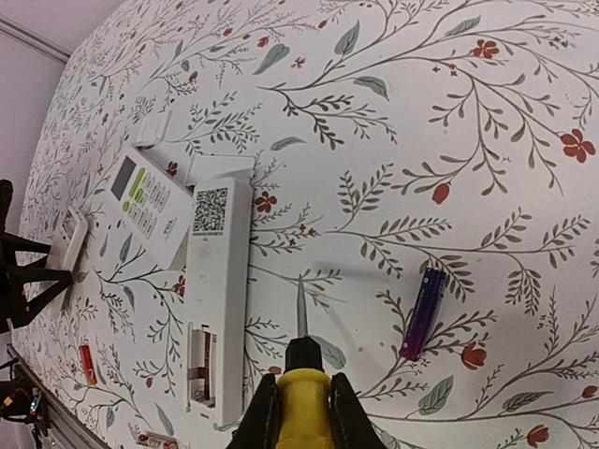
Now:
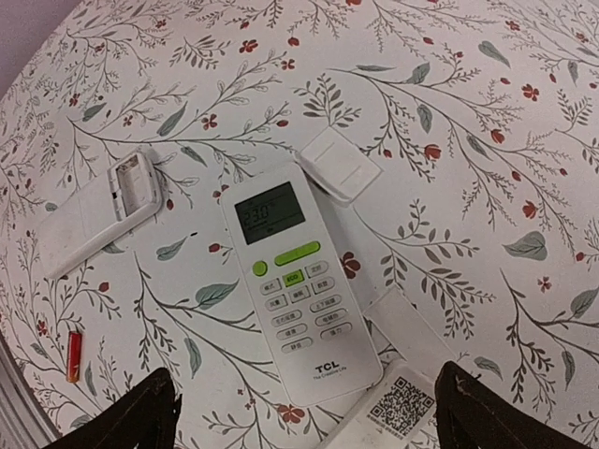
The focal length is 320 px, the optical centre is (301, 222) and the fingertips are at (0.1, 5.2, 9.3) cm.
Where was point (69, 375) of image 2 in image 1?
[89, 380]
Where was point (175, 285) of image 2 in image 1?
[111, 262]
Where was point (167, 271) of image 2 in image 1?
[106, 259]
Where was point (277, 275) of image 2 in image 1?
[133, 201]
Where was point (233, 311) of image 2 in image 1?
[135, 248]
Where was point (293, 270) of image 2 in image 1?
[137, 192]
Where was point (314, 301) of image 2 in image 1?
[149, 196]
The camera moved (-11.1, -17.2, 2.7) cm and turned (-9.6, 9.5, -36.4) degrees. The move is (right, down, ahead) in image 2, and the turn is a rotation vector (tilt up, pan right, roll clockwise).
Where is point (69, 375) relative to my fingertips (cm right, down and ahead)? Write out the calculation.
Match in image 1: (89, 380)
Lens distortion: too large to triangulate
Depth ≈ 19.0 cm
Right of the camera ≈ -18.6 cm
Down from the camera ≈ 12.3 cm
From the fingertips = (right, down, depth) - fingertips = (-18.6, 12.3, 19.0) - (0.1, 5.2, 9.3) = (-18.7, 7.1, 9.7) cm
Is that point where the fingertips would close? no
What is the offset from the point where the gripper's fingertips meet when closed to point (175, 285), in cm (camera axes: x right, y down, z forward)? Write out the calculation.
Match in image 1: (111, 262)
Lens distortion: too large to triangulate
Depth ≈ 20.0 cm
Right of the camera ≈ -8.4 cm
Down from the camera ≈ 4.2 cm
From the fingertips = (right, down, depth) - fingertips = (-8.4, 4.2, 20.0) - (0.1, 5.2, 9.3) = (-8.5, -1.0, 10.7) cm
Is that point where the fingertips would close? no
